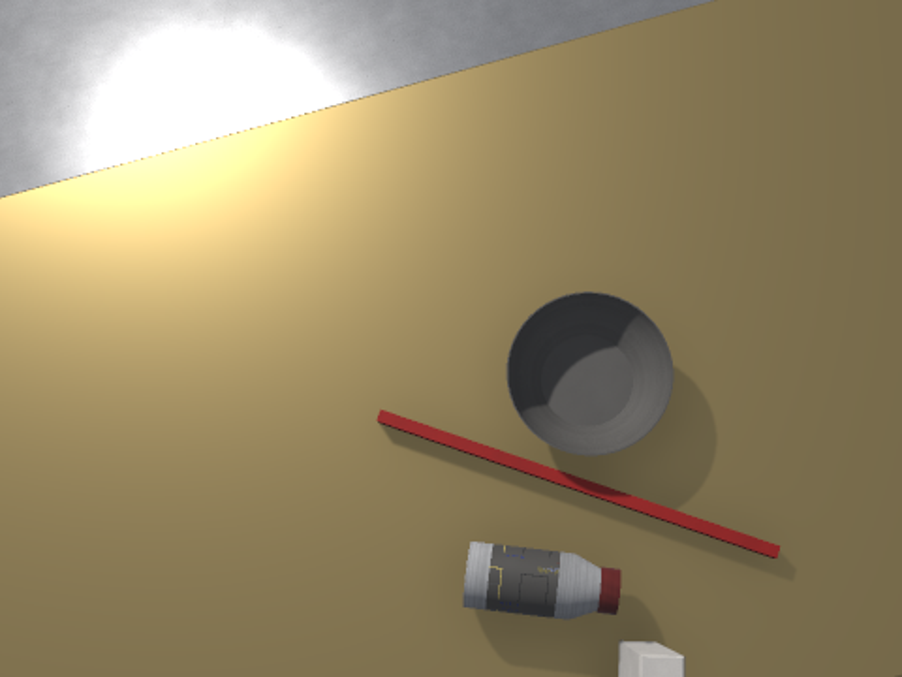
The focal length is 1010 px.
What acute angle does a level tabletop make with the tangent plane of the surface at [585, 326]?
41 deg
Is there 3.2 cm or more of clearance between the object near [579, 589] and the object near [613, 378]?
yes
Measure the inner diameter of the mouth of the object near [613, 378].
11.3 cm
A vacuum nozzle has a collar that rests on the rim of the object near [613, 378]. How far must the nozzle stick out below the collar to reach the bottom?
3.0 cm
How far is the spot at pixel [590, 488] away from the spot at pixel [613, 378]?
8.0 cm
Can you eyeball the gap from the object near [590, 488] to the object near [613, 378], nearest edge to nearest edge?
1.9 cm
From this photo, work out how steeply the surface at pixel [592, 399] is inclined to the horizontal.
0 deg
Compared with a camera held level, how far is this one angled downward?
76 deg
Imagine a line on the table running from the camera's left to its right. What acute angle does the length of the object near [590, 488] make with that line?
20 deg
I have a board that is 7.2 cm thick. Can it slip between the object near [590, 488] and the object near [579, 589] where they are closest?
no
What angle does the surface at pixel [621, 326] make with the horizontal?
47 deg
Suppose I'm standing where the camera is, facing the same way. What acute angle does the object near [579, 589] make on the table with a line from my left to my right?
7 deg
